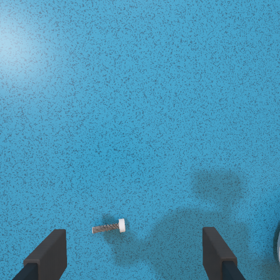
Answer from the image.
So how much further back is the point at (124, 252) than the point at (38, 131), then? 2.7 cm
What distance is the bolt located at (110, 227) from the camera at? 18.1 cm
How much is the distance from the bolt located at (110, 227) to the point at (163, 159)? 7.8 cm
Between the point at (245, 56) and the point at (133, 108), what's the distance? 11.9 cm
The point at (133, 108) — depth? 17.7 cm
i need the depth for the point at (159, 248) 20.0 cm
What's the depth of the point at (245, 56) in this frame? 18.8 cm
